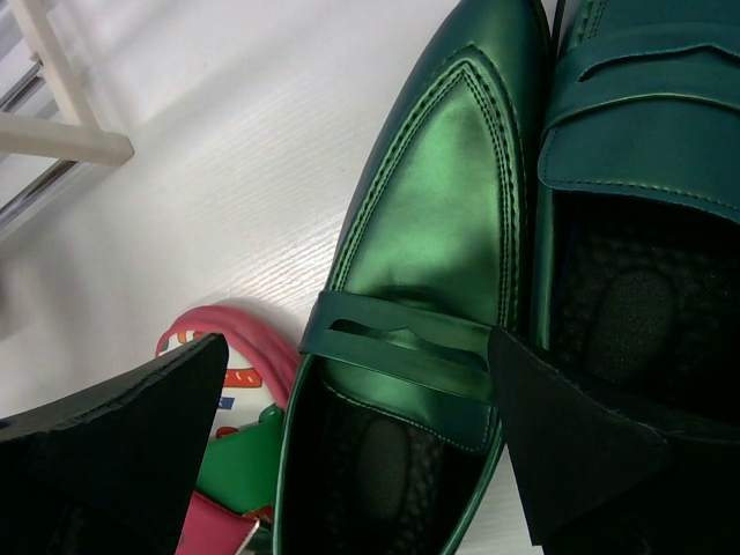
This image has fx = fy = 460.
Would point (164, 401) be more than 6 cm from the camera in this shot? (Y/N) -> Y
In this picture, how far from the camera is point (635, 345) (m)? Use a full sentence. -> From where the picture was taken, point (635, 345) is about 0.182 m away.
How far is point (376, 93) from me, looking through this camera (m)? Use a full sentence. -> From where the picture was taken, point (376, 93) is about 0.243 m away.
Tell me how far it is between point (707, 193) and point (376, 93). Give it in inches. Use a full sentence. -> The actual distance between point (707, 193) and point (376, 93) is close to 6.6 in.
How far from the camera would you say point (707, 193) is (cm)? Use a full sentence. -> The estimated depth of point (707, 193) from the camera is 12.2 cm.
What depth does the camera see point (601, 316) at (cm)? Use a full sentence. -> The camera sees point (601, 316) at a depth of 18.5 cm.
